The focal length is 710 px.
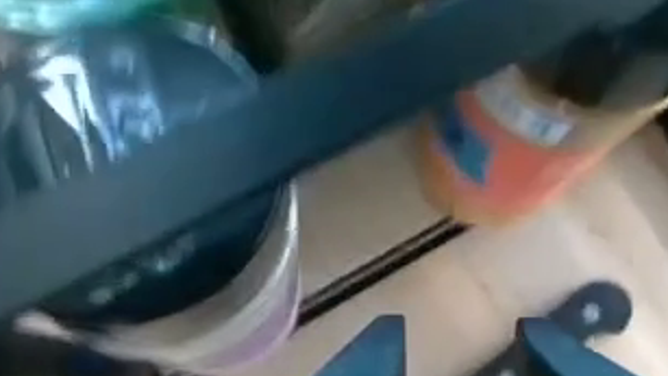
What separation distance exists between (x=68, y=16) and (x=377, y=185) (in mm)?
164

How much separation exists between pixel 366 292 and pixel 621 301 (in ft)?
0.301

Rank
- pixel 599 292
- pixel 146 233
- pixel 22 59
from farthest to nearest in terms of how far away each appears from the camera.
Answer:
pixel 599 292 → pixel 22 59 → pixel 146 233

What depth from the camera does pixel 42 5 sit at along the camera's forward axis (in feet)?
0.354

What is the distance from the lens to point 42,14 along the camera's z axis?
10.7cm

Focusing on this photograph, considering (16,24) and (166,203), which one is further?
(16,24)

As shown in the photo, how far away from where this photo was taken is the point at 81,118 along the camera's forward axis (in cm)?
9.7

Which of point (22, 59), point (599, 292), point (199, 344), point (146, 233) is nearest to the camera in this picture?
point (146, 233)

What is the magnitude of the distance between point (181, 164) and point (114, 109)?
0.091ft

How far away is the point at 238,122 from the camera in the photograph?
0.251 ft

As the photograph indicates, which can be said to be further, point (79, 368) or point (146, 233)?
point (79, 368)

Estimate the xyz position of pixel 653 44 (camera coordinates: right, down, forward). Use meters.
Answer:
(0.053, -0.024, 0.113)

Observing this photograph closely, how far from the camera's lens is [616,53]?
0.114 metres

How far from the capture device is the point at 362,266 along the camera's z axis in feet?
0.825

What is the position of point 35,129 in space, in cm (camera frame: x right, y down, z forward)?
(-3.9, -0.8, 9.7)

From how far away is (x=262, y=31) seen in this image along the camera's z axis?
14.3cm

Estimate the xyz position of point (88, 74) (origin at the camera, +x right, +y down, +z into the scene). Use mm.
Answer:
(-33, -15, 100)

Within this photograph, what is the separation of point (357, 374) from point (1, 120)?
0.058 m

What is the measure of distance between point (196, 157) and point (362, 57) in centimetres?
2.1

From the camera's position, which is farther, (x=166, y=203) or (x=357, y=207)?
(x=357, y=207)

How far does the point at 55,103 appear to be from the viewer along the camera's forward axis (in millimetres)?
98

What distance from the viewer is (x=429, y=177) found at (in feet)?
0.663

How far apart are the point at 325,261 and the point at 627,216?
0.384ft
